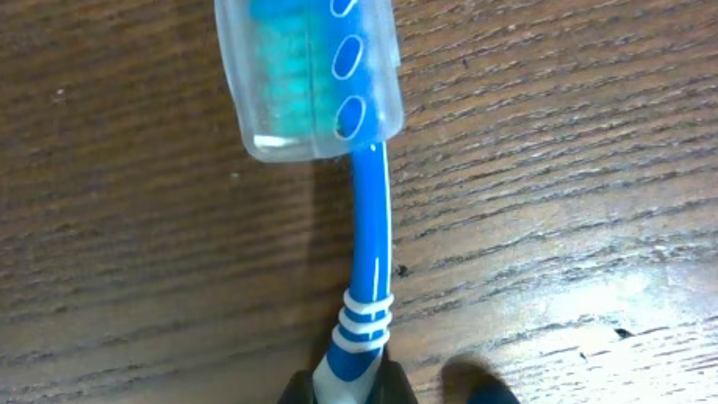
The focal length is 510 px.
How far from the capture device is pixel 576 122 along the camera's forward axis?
3.51 inches

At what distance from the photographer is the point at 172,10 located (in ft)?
0.267

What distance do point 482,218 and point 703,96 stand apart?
1.64 inches

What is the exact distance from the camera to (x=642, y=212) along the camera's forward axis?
9.3cm

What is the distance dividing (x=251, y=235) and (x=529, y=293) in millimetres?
52

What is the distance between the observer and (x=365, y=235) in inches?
3.37

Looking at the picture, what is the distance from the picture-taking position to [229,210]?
0.292 feet

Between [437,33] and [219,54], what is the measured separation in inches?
1.42

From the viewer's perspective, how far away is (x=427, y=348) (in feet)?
0.318

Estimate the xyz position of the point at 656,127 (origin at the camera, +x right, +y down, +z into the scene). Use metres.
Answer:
(0.050, -0.013, 0.090)

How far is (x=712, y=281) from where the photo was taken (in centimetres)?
9.6

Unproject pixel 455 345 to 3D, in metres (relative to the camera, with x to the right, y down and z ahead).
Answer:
(0.018, 0.027, 0.097)

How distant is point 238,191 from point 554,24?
6.0 centimetres

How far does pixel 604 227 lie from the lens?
93mm

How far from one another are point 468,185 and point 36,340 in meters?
0.086

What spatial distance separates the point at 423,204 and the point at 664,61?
46 millimetres

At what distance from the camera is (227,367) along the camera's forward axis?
96 millimetres

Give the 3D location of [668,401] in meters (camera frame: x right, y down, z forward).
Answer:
(0.060, 0.039, 0.102)
